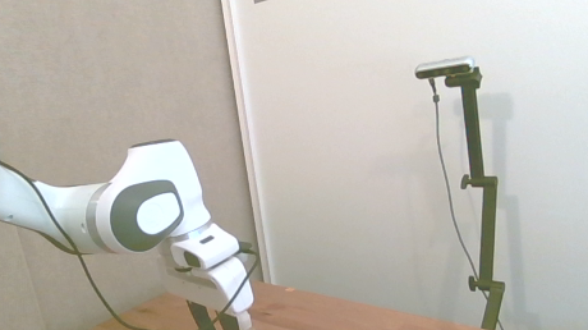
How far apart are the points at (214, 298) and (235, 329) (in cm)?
6.9
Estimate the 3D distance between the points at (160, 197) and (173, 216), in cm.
3.2
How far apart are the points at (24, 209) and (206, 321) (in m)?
0.328
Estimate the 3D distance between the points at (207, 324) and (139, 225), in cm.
26.7
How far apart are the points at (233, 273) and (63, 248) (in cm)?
23.4
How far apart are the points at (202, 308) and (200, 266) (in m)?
0.155
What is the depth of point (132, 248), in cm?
62.3
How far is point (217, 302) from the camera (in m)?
0.718
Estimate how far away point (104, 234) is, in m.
0.615
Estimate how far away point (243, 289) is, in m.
0.699
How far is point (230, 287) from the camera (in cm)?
68.6
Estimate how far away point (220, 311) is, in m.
0.741
